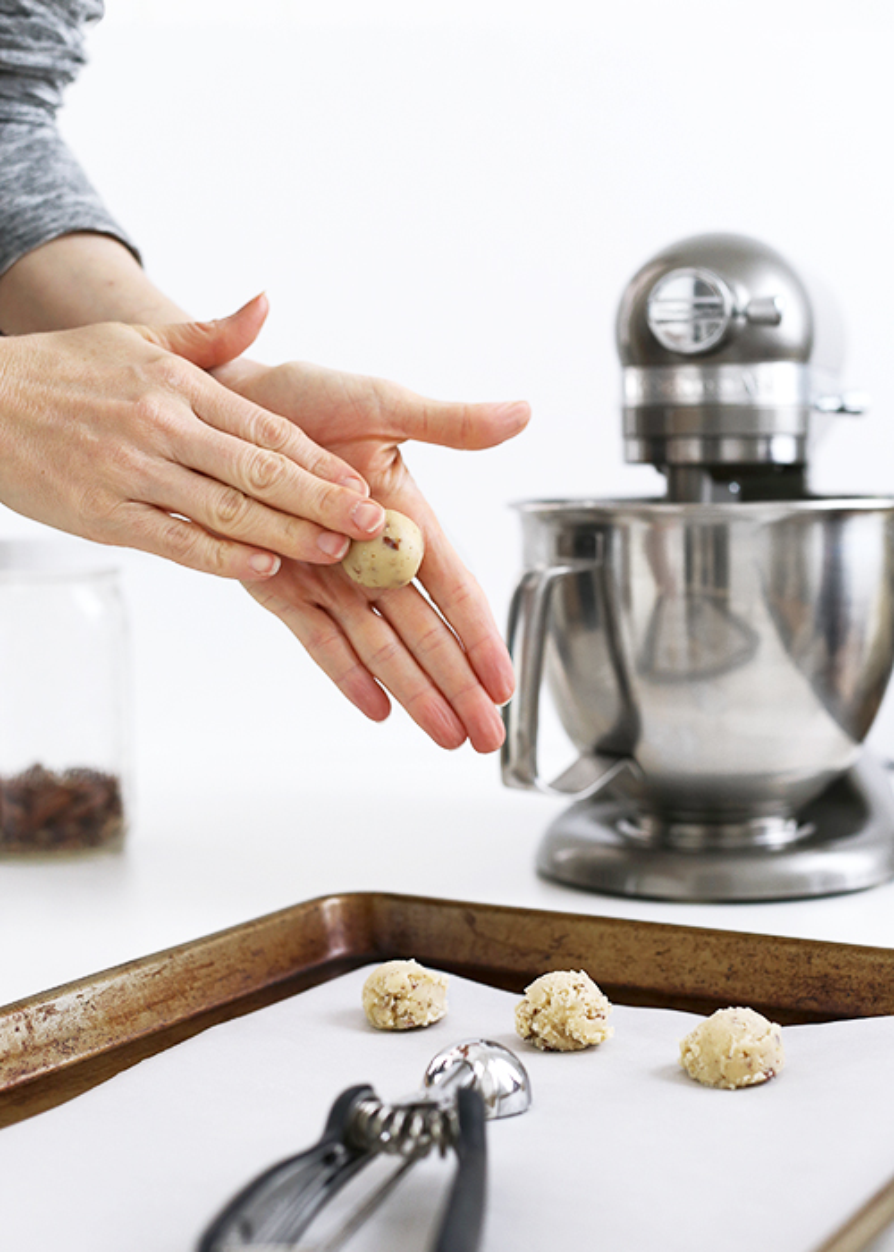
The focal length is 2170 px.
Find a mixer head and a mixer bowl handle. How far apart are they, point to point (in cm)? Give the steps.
Mixer head: at (725, 371), depth ≈ 116.6 cm
Mixer bowl handle: at (530, 698), depth ≈ 114.5 cm
Difference in the image plane ≈ 20.4 cm
Depth difference = 116.6 - 114.5 = 2.1 cm
Distance = sqrt(difference in the image plane^2 + depth difference^2) = sqrt(20.4^2 + 2.1^2) = 20.5 cm
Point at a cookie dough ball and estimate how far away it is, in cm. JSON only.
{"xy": [733, 1048], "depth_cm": 88.7}
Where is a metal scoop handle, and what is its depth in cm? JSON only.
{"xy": [292, 1186], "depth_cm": 75.3}
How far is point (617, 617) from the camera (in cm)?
115.8
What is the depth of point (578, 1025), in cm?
93.1
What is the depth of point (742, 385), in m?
1.168
